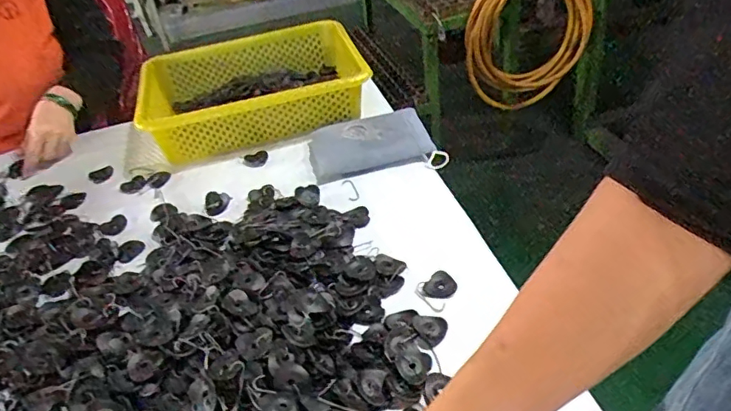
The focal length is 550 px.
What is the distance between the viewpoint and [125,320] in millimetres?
593

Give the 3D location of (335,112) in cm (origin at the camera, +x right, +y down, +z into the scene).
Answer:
(-4.8, -14.7, 86.9)

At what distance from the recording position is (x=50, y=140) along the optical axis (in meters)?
0.866

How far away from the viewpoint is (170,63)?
965 mm

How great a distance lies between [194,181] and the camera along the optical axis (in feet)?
2.600

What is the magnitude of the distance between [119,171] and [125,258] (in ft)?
0.702

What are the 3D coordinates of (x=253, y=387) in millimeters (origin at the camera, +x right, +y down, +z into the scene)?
(-101, 163, 491)

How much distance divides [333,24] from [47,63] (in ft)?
1.746

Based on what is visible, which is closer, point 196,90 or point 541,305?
point 541,305

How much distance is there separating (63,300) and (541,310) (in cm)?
55.7

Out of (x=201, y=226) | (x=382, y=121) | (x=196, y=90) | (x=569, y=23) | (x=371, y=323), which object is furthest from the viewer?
(x=569, y=23)

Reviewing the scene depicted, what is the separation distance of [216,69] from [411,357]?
0.703 metres

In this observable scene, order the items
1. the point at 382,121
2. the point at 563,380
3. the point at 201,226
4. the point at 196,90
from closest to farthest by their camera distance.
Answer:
1. the point at 563,380
2. the point at 201,226
3. the point at 382,121
4. the point at 196,90

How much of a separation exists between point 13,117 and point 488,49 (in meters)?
1.174

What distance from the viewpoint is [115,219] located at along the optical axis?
74.8 centimetres

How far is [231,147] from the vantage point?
85.5 cm

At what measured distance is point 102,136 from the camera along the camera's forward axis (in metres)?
0.909

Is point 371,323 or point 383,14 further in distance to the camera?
point 383,14

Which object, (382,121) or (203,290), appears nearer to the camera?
(203,290)

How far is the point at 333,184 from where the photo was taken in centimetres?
76.4

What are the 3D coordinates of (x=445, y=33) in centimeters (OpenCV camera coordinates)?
(22.5, -48.2, 154.4)

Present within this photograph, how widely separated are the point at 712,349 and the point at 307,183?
20.09 inches

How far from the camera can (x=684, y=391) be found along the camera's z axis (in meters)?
0.456
